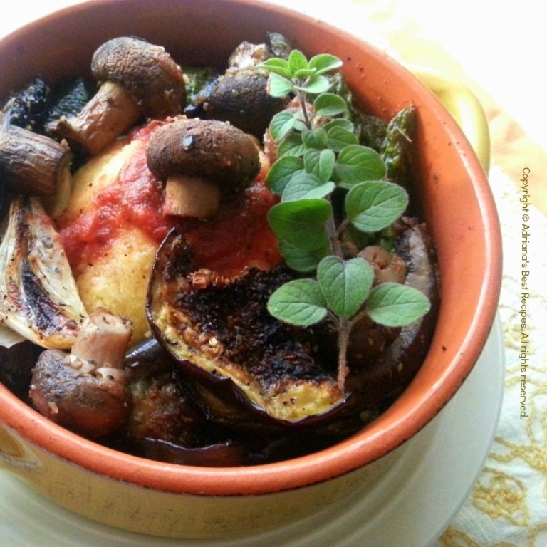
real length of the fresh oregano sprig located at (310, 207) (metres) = 0.080
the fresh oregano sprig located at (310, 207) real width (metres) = 0.033
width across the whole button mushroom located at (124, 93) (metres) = 0.024
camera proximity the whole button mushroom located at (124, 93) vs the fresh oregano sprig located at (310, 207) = fresh oregano sprig
